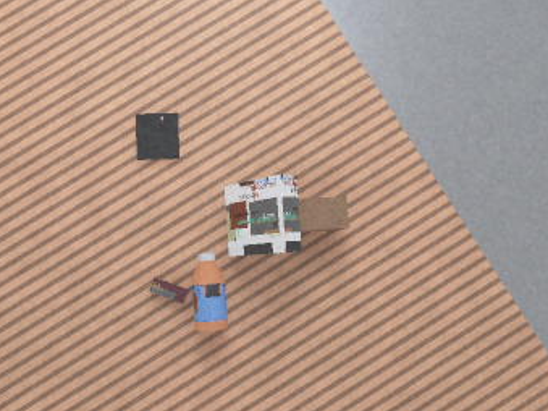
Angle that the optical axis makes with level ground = 82°
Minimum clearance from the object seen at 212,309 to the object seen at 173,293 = 0.012 metres
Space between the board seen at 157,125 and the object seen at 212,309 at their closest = 0.176 metres
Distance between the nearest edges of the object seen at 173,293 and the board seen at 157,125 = 0.211 metres
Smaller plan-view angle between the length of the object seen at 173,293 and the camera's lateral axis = 21°
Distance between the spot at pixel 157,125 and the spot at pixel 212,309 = 0.344 metres
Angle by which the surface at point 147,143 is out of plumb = 90°
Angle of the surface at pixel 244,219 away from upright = 42°
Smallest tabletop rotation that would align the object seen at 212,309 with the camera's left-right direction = 85°
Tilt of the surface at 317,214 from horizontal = 0°
